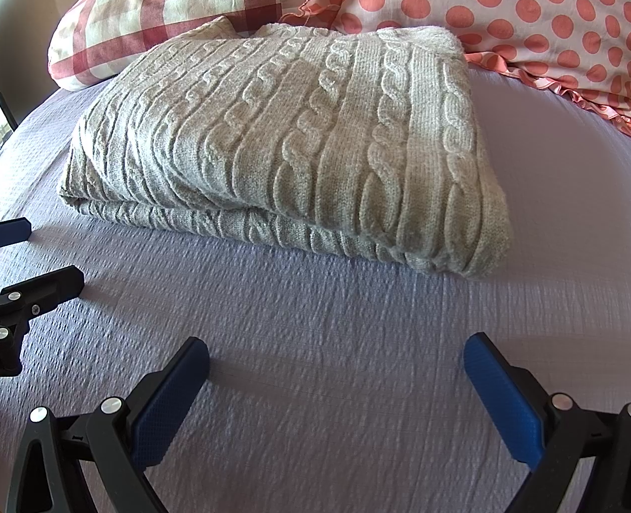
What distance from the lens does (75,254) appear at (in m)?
0.146

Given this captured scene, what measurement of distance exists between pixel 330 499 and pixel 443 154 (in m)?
0.124

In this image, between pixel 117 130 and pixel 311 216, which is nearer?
pixel 311 216

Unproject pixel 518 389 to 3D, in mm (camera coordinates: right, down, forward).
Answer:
(55, 38, 66)

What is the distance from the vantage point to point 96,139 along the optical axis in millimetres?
120

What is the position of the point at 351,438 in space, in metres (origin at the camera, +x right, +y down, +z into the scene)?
(0.011, 0.063, 0.093)

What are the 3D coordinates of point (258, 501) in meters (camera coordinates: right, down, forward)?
(-0.022, 0.085, 0.081)

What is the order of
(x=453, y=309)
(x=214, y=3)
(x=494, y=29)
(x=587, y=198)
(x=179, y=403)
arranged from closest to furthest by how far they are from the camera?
(x=179, y=403)
(x=453, y=309)
(x=587, y=198)
(x=494, y=29)
(x=214, y=3)

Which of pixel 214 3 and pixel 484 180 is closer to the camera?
pixel 484 180

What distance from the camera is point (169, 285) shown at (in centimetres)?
13.0

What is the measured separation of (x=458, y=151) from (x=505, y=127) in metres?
0.145

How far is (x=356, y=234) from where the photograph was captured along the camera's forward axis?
9.6cm

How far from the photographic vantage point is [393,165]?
89 millimetres

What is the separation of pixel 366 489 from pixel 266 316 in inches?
3.01

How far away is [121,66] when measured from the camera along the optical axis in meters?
0.279

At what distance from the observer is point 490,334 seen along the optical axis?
0.108 metres

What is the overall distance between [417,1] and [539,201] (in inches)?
8.53

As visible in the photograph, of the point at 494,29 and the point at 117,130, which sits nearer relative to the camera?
the point at 117,130

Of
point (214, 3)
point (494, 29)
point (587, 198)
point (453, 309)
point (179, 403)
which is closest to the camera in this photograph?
point (179, 403)

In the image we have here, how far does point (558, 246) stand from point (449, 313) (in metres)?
0.082

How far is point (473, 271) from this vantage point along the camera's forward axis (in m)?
0.092

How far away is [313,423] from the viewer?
0.097 meters

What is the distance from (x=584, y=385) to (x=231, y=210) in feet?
0.583
